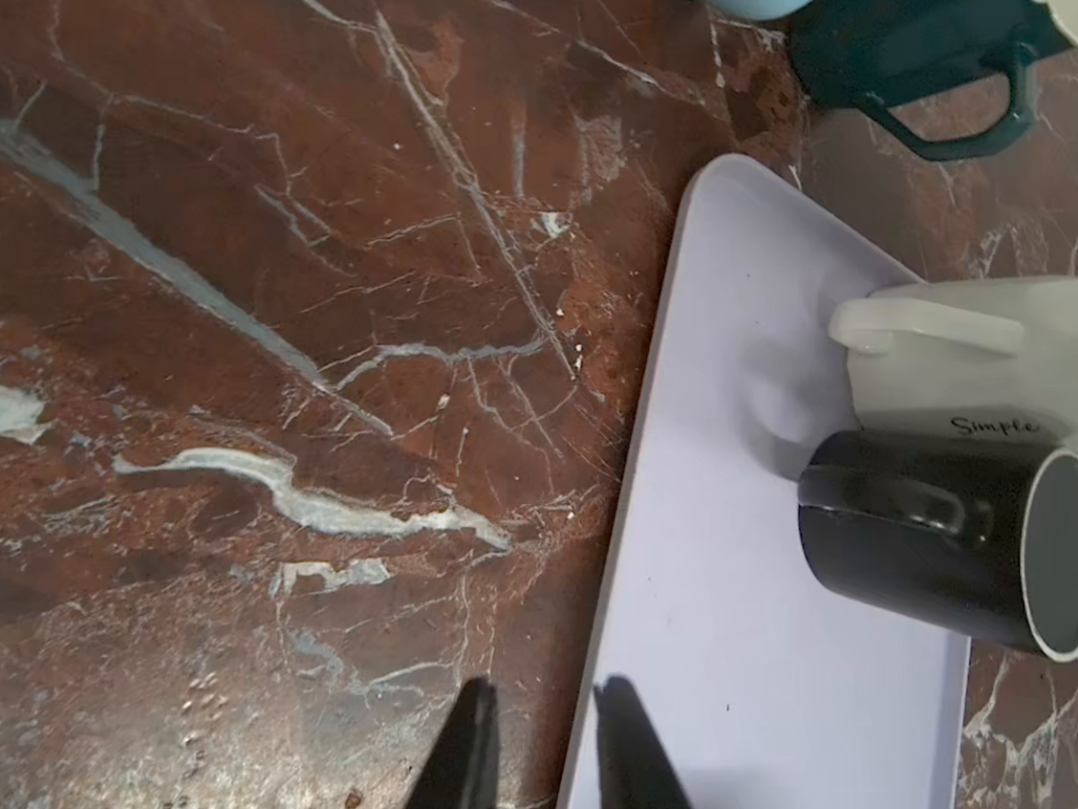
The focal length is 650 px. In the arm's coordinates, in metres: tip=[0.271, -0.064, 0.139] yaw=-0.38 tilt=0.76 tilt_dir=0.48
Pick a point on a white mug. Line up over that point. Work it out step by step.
White mug: at (987, 360)
Where the gripper would land: (321, 553)
Gap right in the image ≈ 0.267 m
Gap up in the image ≈ 0.060 m
Image right, in the arm's axes = (cos(yaw), sin(yaw)) = (cos(-0.38), sin(-0.38)) = (0.929, -0.371)
Image up, in the arm's axes = (-sin(yaw), cos(yaw)) = (0.371, 0.929)
Move = gap right · image right + gap up · image up = 0.267 · (0.929, -0.371) + 0.060 · (0.371, 0.929) = (0.270, -0.043) m
Goal = tip + move = (0.271, -0.064) + (0.270, -0.043) = (0.541, -0.107) m
Length of the move = √(0.270² + (-0.043)²) = 0.273 m
Already lined up (within 0.02 m)? 0.273 ≥ 0.02, so no
